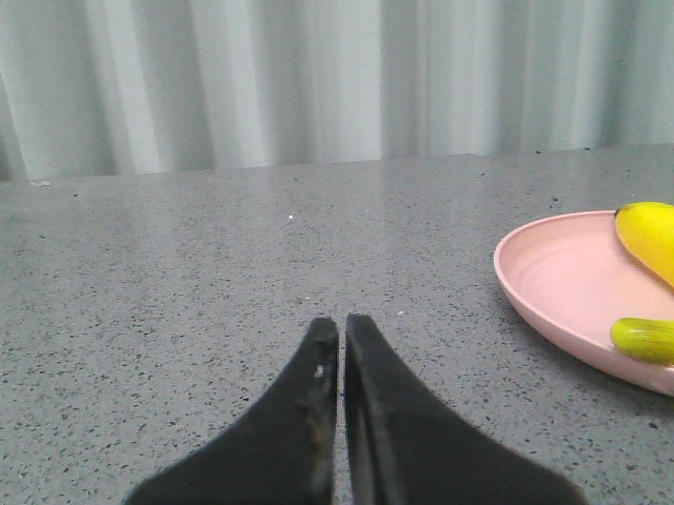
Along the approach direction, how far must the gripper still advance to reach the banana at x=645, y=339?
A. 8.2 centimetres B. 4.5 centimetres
A. 8.2 centimetres
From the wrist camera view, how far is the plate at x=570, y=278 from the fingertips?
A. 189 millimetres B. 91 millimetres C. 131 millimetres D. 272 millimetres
D. 272 millimetres
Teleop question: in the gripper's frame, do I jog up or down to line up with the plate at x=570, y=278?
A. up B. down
B. down
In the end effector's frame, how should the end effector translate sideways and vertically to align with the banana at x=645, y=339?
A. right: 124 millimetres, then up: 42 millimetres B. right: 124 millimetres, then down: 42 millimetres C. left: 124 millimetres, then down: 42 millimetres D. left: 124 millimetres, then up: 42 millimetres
B. right: 124 millimetres, then down: 42 millimetres
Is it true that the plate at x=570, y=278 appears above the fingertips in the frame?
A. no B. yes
B. yes
